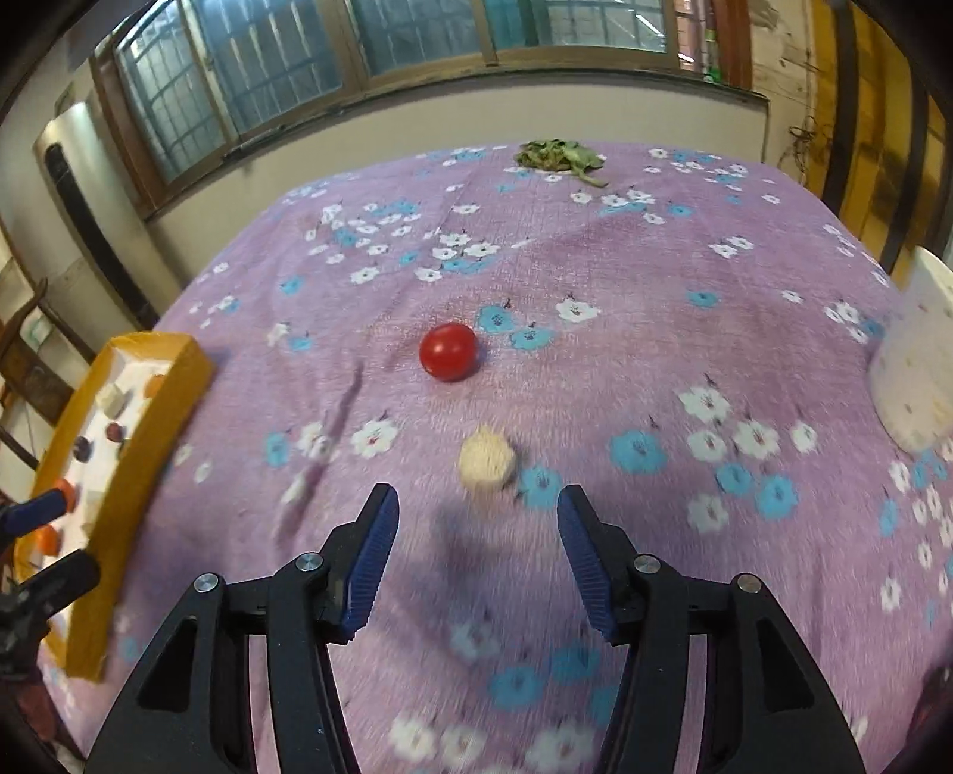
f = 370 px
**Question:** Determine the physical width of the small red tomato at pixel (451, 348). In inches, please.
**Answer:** I'd say 1.2 in.

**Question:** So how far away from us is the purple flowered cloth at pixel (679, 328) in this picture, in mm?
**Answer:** Roughly 192 mm from the viewpoint.

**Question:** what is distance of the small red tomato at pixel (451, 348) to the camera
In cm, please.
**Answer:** Estimated at 18.3 cm.

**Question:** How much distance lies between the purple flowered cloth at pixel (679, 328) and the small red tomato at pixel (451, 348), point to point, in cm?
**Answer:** The distance is about 13.6 cm.

